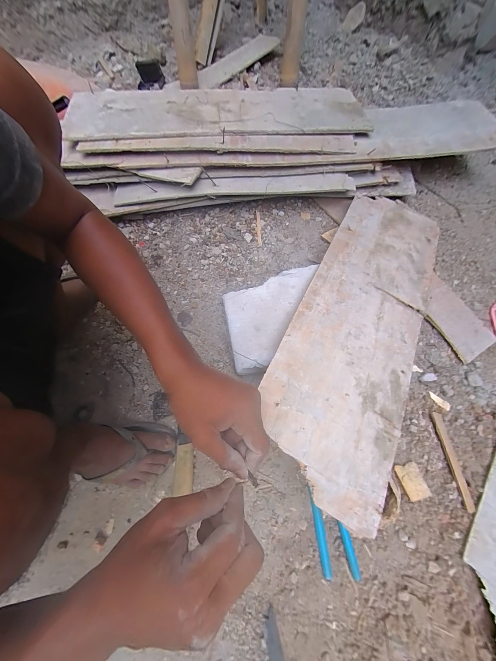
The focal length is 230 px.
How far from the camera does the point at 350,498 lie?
1.121 ft

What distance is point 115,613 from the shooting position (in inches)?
6.05

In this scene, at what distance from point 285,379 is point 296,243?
16.83 inches

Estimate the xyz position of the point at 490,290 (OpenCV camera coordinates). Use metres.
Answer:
(0.628, -0.104, 0.591)

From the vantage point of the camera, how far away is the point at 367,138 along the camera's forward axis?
67.0 cm

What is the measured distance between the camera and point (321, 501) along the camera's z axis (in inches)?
13.03

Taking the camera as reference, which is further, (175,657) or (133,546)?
(175,657)

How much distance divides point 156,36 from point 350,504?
92.03 inches

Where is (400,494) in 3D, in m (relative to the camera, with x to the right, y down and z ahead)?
(0.278, 0.299, 0.417)

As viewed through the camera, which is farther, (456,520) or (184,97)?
(184,97)

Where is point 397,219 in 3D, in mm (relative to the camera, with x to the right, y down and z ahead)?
(420, -310, 640)

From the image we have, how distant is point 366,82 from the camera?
3.180 ft

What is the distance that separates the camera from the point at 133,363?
1.697 feet

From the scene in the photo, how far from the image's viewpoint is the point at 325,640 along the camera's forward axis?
0.366m

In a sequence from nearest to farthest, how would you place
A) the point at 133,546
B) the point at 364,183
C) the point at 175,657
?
the point at 133,546, the point at 175,657, the point at 364,183

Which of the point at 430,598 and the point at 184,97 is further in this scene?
the point at 184,97

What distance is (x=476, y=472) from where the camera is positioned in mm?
446

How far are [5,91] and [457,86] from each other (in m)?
1.624

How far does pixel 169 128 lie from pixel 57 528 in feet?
3.070

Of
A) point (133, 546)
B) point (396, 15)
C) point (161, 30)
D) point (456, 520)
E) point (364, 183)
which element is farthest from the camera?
point (161, 30)

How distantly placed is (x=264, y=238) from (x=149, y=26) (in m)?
1.812

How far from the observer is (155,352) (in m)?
0.247

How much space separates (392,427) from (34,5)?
7.247 ft
